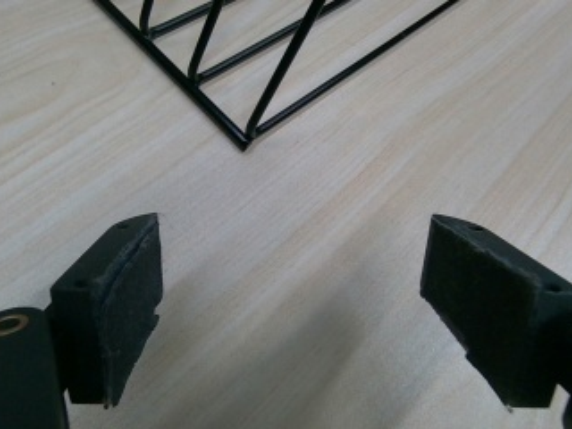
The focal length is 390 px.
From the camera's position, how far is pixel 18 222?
118 millimetres

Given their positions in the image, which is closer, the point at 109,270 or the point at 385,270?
the point at 109,270

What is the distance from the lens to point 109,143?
13.6 centimetres

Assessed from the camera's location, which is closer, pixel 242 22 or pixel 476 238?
pixel 476 238

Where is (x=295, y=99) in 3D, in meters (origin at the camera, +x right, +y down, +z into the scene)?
(0.004, -0.047, 0.160)

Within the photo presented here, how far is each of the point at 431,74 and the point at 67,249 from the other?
0.545 ft

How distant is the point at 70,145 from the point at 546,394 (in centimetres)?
14.9

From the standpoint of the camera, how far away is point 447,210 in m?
0.150

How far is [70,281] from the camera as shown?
63 mm

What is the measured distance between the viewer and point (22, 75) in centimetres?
14.1

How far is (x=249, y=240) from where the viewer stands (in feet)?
0.429

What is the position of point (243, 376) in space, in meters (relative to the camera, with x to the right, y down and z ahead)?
(-0.013, 0.048, 0.113)

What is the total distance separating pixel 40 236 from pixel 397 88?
151 mm

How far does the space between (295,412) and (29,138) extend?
0.127 m

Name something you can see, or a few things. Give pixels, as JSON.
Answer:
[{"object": "wire file rack", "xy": [242, 138]}]

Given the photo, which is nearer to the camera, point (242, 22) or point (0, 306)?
point (0, 306)

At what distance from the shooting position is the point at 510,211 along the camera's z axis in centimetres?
15.5

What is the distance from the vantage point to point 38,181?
125 millimetres
